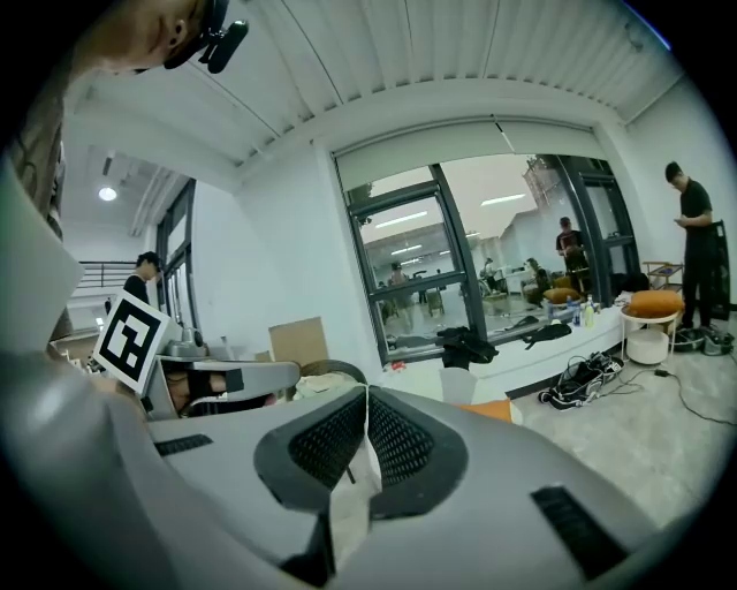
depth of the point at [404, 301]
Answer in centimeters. 161.8 centimeters, roughly.
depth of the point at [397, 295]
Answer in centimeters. 150.4 centimeters, roughly.
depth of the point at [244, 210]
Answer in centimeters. 154.4 centimeters, roughly.
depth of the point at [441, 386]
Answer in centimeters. 104.5 centimeters, roughly.
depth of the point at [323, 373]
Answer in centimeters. 121.1 centimeters, roughly.
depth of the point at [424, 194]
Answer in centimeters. 136.4 centimeters, roughly.
